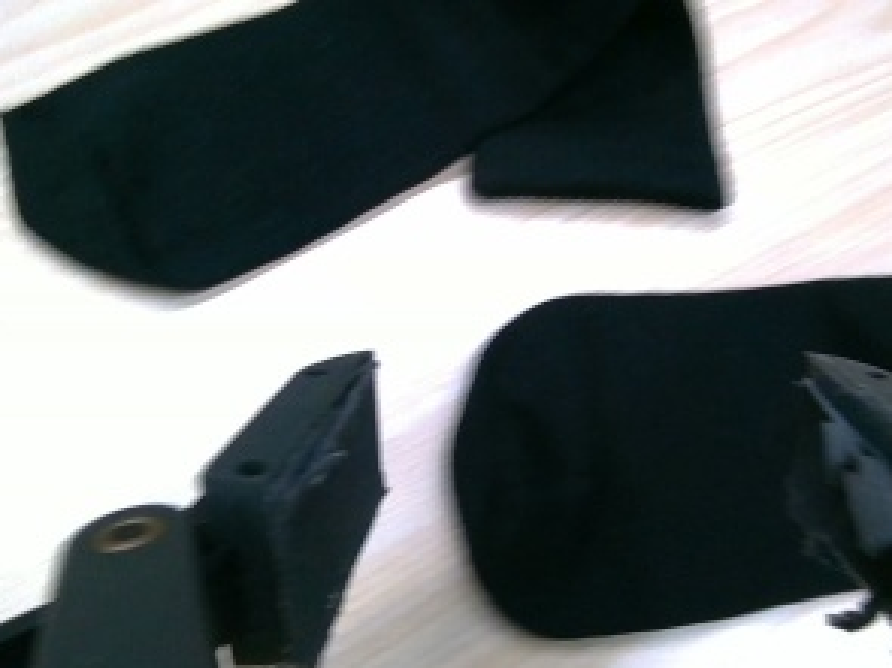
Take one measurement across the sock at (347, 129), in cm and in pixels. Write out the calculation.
Physical size ≈ 19.6 cm
Edges: (12, 185), (686, 73)
Size in the image = √((686 - 12)² + (185 - 73)²) = 683 px
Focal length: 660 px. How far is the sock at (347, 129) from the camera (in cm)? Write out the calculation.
Distance = focal length · physical size / size in the image = 660 · 19.6 / 683 = 18.9 cm
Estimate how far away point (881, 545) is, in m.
0.075
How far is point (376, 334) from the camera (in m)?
0.164
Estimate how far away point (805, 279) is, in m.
0.184
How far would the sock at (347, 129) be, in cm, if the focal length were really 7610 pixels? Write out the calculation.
Distance = focal length · physical size / size in the image = 7610 · 19.6 / 683 = 218.4 cm
